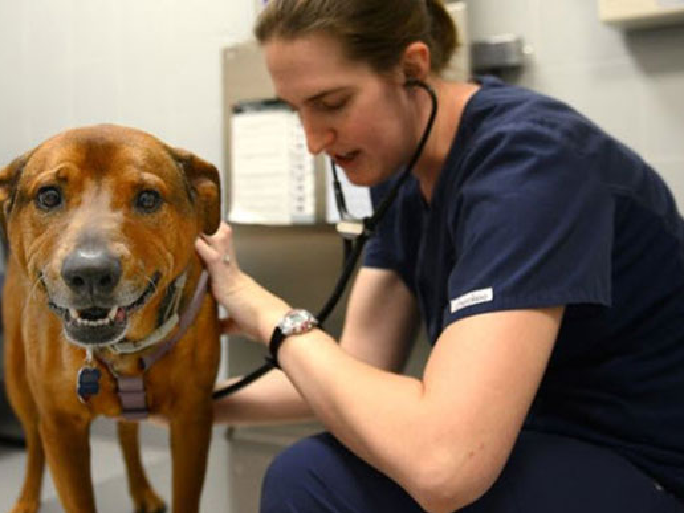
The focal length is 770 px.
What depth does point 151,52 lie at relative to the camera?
2150mm

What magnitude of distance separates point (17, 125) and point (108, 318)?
1.45 m

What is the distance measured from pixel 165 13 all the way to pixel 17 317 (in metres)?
1.15

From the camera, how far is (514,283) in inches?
33.8

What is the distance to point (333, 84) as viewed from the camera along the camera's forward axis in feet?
3.28

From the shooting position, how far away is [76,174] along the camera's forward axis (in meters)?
0.85

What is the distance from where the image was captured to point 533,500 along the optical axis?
0.96 meters

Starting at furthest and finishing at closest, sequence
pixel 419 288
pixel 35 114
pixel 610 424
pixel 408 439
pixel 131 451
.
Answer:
pixel 35 114, pixel 131 451, pixel 419 288, pixel 610 424, pixel 408 439

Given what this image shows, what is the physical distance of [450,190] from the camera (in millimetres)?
1056

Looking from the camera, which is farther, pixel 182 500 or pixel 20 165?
pixel 182 500

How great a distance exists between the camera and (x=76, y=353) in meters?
1.00

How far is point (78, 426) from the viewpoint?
3.50ft

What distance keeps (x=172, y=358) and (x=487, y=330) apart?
436 mm

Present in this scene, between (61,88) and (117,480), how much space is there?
3.23 ft

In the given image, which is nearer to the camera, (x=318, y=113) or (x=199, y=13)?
(x=318, y=113)

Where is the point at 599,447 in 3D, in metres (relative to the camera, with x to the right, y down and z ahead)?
(0.34, 0.25, 1.02)

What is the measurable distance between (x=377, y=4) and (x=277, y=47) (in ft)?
0.46

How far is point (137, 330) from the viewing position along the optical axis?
0.94 metres

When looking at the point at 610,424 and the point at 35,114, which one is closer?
the point at 610,424

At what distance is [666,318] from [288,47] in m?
0.61

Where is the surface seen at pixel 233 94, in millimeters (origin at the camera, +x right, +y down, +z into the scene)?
(-286, -429, 2040)

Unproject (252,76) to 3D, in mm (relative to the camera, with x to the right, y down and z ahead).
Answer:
(-235, -473, 2018)

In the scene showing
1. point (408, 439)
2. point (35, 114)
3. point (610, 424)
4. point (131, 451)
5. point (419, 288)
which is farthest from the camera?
point (35, 114)
